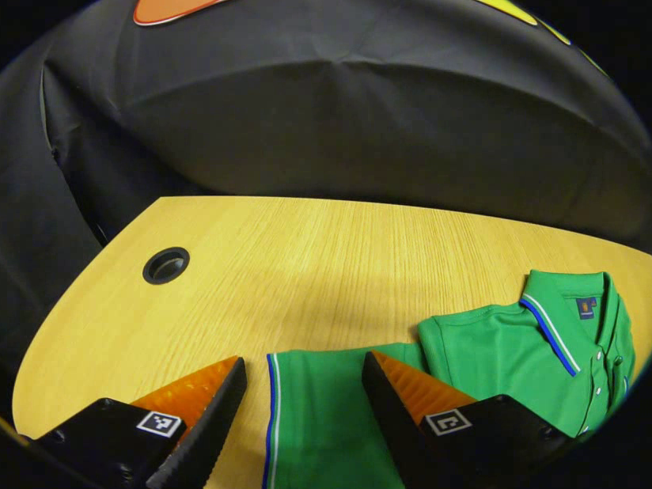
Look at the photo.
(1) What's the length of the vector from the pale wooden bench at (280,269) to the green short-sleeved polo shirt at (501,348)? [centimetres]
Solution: 20.3 centimetres
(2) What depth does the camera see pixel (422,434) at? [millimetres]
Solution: 60 millimetres
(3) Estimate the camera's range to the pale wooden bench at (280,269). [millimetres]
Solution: 216 millimetres
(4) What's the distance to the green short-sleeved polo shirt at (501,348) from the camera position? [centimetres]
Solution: 14.7 centimetres
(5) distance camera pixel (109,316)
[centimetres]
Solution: 15.9 centimetres
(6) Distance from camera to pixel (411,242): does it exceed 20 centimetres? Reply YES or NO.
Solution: YES
